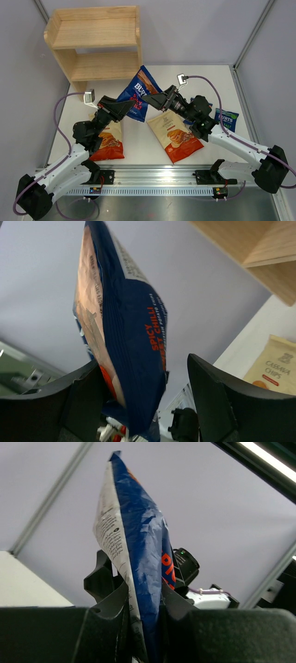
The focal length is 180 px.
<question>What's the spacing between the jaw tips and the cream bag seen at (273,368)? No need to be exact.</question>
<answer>approximately 41 centimeters</answer>
